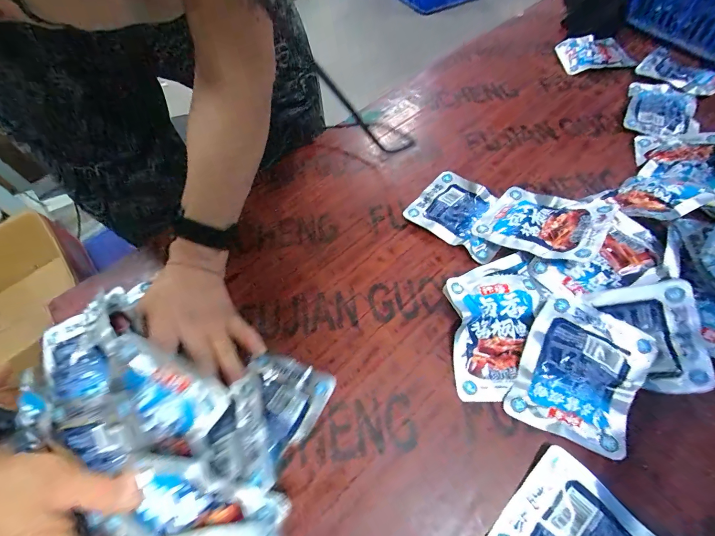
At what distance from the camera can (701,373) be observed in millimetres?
290

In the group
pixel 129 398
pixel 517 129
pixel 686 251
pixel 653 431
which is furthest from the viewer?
pixel 517 129

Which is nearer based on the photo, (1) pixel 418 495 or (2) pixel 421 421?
(1) pixel 418 495

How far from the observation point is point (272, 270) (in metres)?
0.415

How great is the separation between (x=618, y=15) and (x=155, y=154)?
1007mm

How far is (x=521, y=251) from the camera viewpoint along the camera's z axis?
36.8 centimetres

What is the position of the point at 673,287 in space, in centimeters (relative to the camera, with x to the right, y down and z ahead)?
(29.1, 1.8, 30.5)

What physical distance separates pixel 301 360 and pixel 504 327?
0.679ft

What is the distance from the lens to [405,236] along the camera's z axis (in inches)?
16.81

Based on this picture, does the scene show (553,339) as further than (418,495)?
Yes

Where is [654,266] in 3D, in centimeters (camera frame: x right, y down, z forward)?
(31.0, -0.1, 34.4)

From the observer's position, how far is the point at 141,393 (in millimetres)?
247

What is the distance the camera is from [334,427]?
30.7 cm

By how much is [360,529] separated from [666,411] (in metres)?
0.273

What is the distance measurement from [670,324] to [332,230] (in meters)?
0.371

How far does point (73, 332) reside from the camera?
319 mm

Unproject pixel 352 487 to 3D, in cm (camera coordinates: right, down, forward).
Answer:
(-0.4, 18.7, 28.2)

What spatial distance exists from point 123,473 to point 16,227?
955mm

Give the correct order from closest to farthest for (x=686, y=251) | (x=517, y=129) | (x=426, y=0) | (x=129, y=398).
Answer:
(x=129, y=398), (x=686, y=251), (x=517, y=129), (x=426, y=0)

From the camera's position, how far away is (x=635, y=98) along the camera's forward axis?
586mm

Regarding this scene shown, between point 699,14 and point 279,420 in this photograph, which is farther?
point 699,14

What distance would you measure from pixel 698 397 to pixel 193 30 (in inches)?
21.05

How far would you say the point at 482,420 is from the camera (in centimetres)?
30.2
